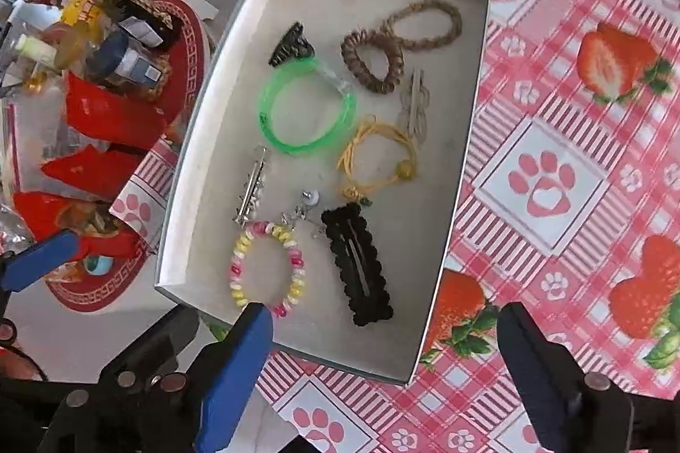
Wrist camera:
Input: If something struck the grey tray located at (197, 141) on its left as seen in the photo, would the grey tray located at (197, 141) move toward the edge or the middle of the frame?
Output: The middle
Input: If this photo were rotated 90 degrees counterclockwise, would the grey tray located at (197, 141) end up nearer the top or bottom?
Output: Bottom
